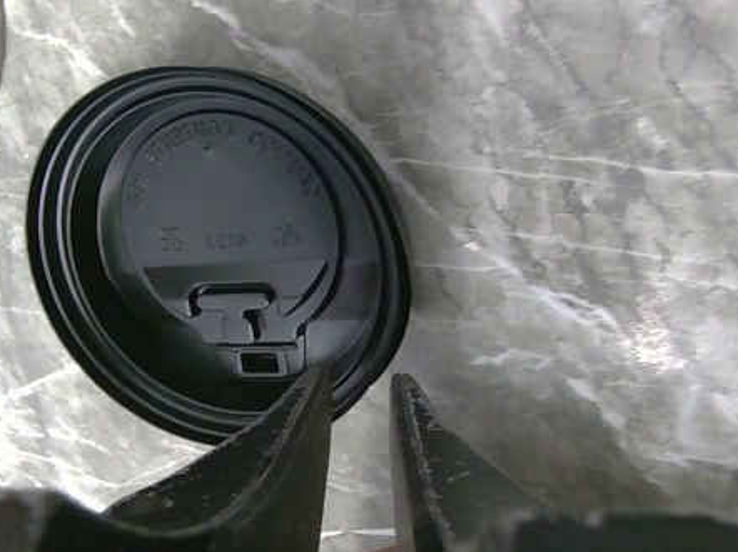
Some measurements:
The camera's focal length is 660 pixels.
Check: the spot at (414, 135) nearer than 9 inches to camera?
Yes.

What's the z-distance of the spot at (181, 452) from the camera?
220 millimeters or so.

